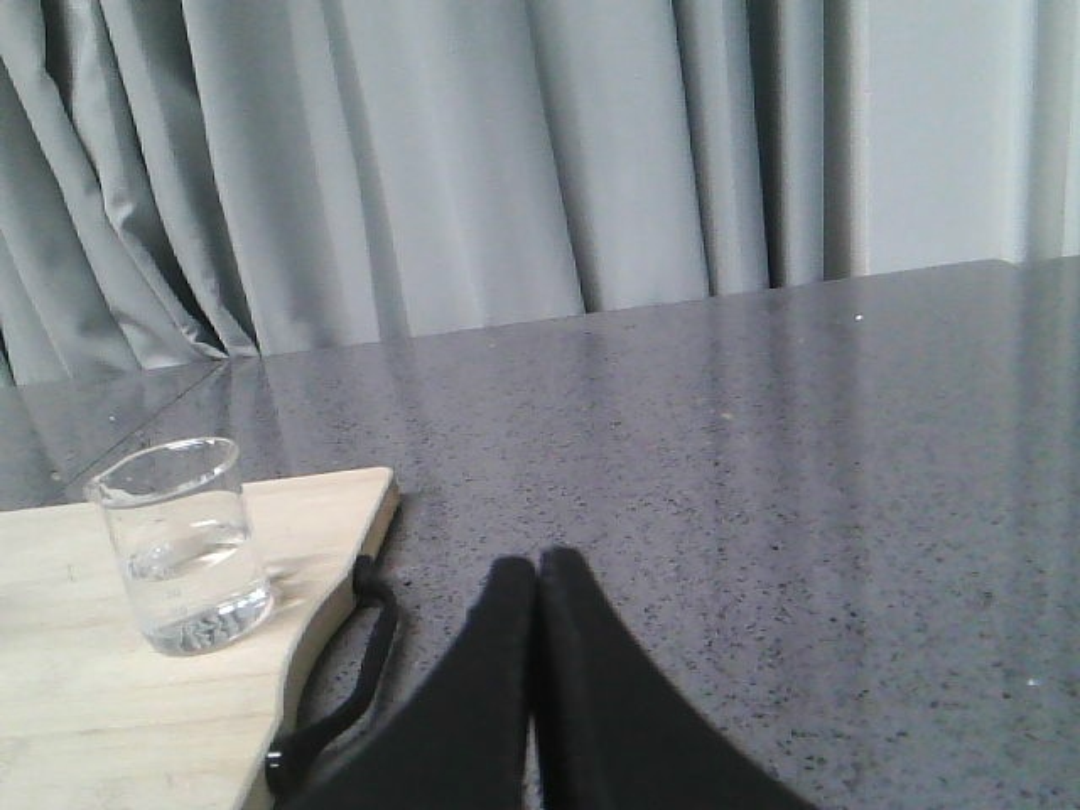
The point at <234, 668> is 18 mm above the table.
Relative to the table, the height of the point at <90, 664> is 18 mm.
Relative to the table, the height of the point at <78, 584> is 17 mm.
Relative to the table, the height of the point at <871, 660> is 0 mm.
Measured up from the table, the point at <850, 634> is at 0 mm.
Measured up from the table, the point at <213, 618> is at 29 mm.
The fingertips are 107 mm off the table.
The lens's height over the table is 174 mm.
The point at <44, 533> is 18 mm above the table.
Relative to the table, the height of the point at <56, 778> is 18 mm.
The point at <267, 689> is 18 mm above the table.
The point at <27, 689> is 18 mm above the table.
